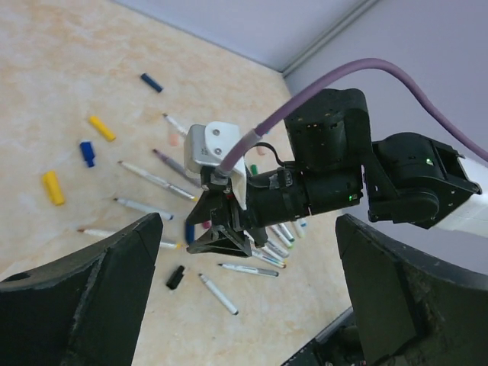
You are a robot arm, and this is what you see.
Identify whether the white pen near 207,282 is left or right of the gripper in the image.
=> Left.
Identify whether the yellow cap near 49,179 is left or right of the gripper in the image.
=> Left.
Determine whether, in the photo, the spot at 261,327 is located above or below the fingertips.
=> Below.
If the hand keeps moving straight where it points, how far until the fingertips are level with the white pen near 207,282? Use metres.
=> 0.089 metres.
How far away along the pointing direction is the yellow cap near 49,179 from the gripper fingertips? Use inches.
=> 5.6 inches.
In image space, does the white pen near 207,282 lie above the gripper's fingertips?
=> No.
